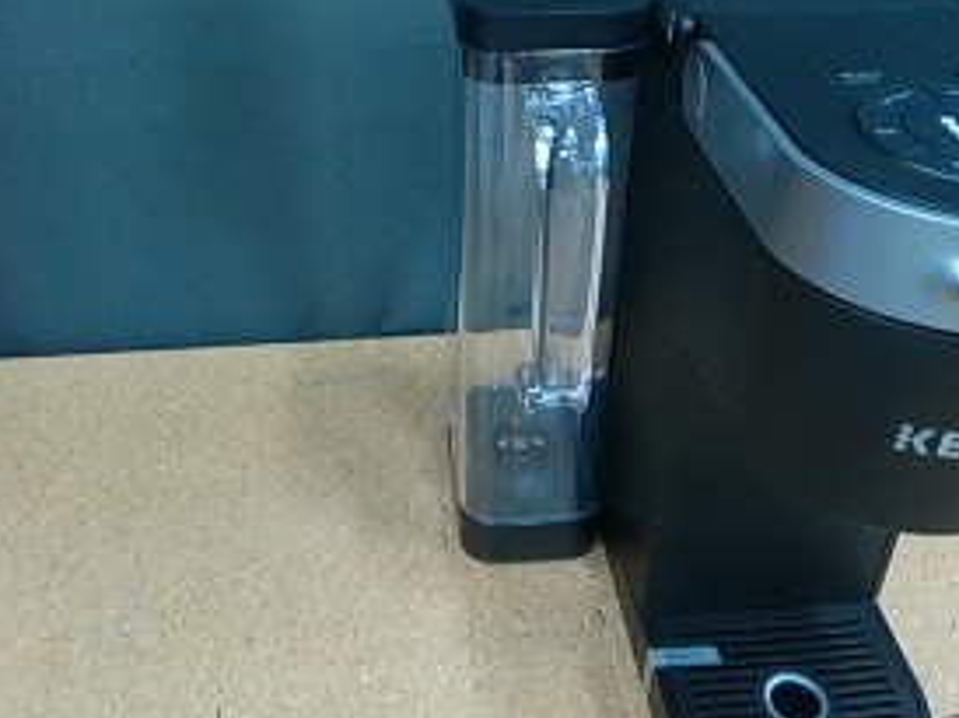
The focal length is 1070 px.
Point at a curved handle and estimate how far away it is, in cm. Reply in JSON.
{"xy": [565, 106], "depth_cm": 41.0}
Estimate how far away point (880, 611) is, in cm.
52.6
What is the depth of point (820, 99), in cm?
34.1
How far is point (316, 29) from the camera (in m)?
0.640
